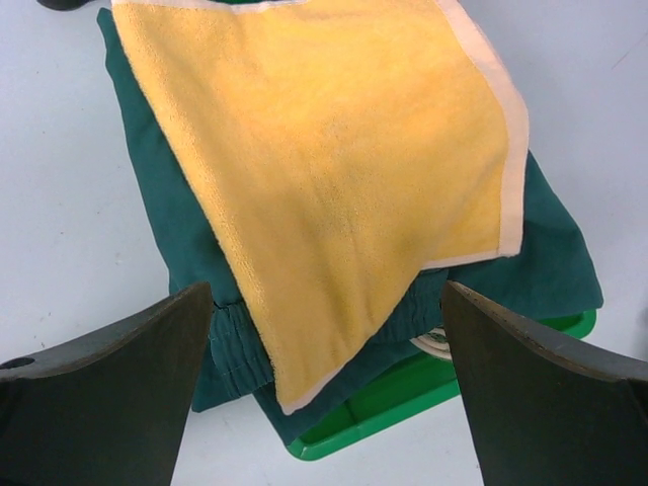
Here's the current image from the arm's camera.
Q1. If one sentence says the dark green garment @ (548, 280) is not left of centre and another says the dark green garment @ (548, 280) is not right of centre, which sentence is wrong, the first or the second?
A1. The second.

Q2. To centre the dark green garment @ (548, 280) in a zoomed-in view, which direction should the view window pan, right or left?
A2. Right.

